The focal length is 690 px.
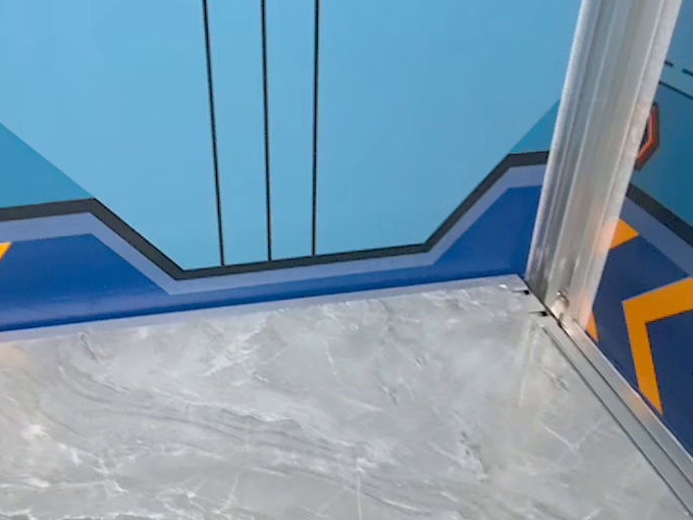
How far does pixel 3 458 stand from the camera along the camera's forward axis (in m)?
0.37

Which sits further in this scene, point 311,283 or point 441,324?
point 311,283

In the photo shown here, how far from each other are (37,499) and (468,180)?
38.2cm

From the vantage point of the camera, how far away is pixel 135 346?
46.9 cm

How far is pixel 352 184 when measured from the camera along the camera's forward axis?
53.9 centimetres

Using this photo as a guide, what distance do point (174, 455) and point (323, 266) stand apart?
0.724 feet

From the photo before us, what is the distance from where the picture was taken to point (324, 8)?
478 mm

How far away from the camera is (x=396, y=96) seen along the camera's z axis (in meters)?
0.52

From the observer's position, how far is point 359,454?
1.295ft

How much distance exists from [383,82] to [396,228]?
0.11 metres

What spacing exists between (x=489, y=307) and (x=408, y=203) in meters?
0.10

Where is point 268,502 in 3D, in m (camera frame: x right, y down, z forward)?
(-0.043, 0.124, 0.358)

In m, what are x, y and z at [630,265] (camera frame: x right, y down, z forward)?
(0.198, 0.009, 0.539)

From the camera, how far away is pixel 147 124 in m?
0.48

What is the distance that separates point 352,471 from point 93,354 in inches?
8.07

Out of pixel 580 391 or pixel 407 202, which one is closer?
pixel 580 391

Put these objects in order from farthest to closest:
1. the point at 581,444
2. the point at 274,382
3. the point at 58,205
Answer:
1. the point at 58,205
2. the point at 274,382
3. the point at 581,444

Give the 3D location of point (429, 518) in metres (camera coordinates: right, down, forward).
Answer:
(0.042, 0.128, 0.358)

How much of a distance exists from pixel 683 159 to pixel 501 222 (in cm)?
13.6

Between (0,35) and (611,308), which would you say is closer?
(0,35)

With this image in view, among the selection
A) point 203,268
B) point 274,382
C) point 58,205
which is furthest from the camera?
point 203,268

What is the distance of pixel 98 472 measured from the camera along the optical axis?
36.8cm

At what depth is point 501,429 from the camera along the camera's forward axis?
42.0 cm
